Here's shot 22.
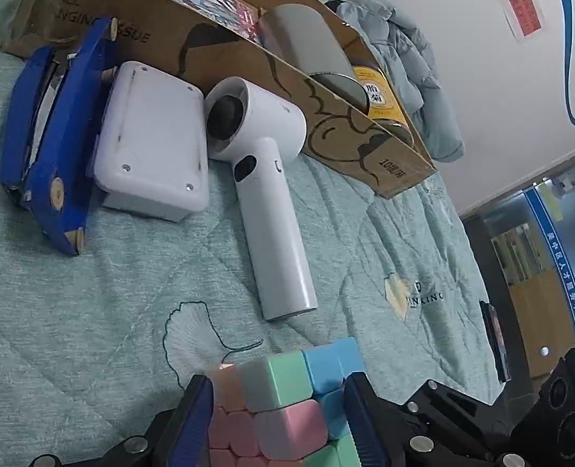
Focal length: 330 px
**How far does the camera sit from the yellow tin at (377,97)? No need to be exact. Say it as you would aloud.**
thirty centimetres

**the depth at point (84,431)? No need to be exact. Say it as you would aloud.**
nine centimetres

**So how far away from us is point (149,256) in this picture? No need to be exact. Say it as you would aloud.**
fifteen centimetres

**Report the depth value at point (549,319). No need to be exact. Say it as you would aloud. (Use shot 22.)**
one hundred seventy-six centimetres

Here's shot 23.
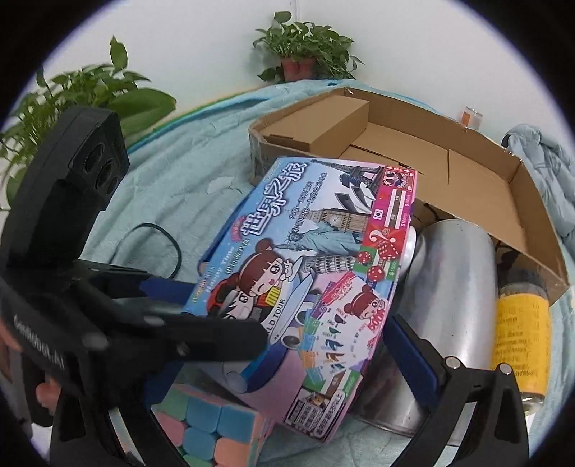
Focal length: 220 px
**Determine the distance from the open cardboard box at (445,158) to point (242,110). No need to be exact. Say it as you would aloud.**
forty-five centimetres

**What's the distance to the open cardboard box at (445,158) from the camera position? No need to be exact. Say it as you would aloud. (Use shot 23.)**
thirty-two centimetres

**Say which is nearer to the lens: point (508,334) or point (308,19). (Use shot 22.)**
point (308,19)

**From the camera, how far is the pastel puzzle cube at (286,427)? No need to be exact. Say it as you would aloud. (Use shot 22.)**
nine centimetres

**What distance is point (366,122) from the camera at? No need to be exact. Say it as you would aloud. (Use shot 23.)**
thirty-seven centimetres

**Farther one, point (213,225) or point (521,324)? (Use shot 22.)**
point (521,324)

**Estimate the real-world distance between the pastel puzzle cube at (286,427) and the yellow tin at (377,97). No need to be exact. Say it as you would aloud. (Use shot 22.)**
thirty-one centimetres

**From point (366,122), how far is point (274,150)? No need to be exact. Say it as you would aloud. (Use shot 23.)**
twenty-seven centimetres

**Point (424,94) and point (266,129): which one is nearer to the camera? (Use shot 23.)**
point (266,129)

